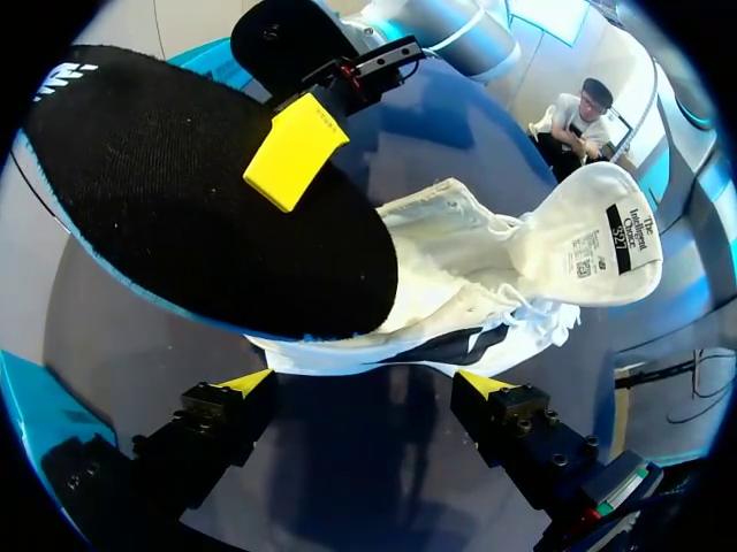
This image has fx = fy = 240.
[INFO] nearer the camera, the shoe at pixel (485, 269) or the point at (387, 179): shoe at pixel (485, 269)
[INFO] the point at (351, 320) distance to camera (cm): 8.6
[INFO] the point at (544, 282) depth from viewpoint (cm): 11.6
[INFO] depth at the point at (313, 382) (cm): 17.4
